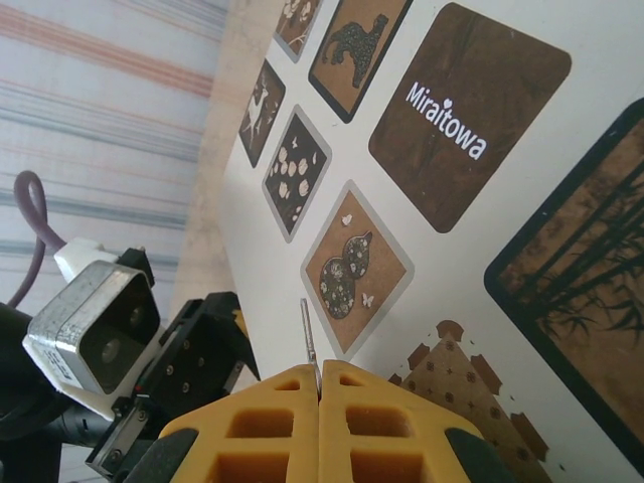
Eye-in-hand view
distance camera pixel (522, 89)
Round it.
7 cm

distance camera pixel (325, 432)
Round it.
6 cm

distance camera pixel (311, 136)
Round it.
14 cm

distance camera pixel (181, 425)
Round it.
7 cm

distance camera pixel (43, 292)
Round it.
60 cm

